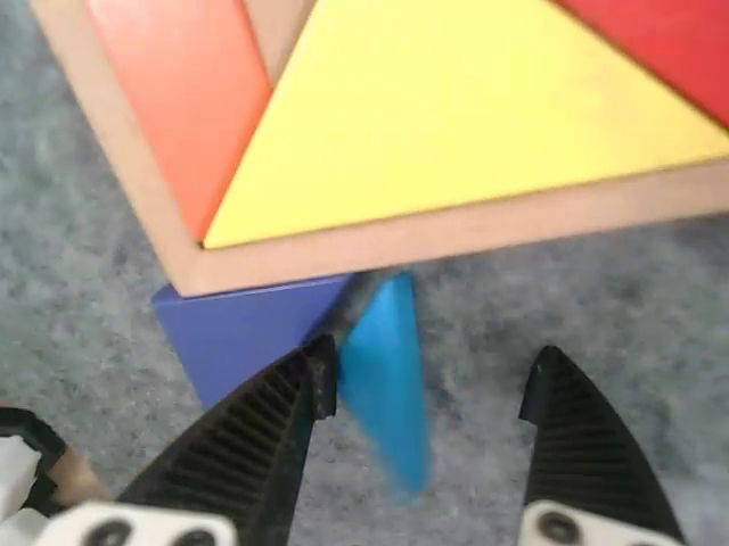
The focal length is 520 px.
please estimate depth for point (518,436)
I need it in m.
0.134 m

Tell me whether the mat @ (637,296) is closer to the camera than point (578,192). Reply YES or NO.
NO

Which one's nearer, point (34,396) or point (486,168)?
Point (486,168)

